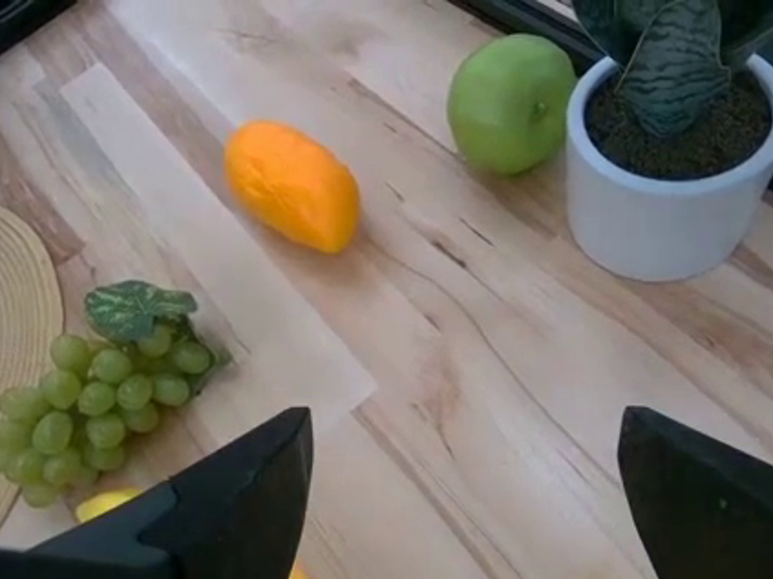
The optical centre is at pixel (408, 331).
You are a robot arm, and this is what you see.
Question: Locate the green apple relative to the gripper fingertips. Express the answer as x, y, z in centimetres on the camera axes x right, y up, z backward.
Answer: (4.0, 14.6, -20.0)

